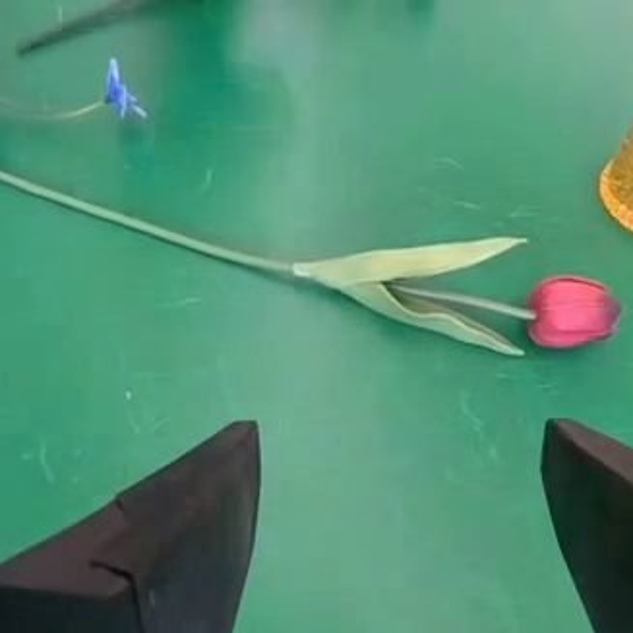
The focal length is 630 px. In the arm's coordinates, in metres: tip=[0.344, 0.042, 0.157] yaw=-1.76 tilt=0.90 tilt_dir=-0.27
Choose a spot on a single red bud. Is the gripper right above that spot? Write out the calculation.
Single red bud: at (572, 308)
Where the gripper would land: (321, 603)
Offset right in the picture ≈ 0.114 m
Offset up in the picture ≈ 0.127 m
Picture right, in the arm's axes = (cos(yaw), sin(yaw)) = (cos(-1.76), sin(-1.76)) = (-0.188, -0.982)
Picture up, in the arm's axes = (-sin(yaw), cos(yaw)) = (0.982, -0.188)
Move = offset right * picture right + offset up * picture up = 0.114 * (-0.188, -0.982) + 0.127 * (0.982, -0.188) = (0.103, -0.136) m
Target = tip + move = (0.344, 0.042) + (0.103, -0.136) = (0.447, -0.094) m
Distance to move = sqrt(0.103^2 + (-0.136)^2) = 0.171 m
Lined up (within 0.02 m)? 0.171 >= 0.02, so no
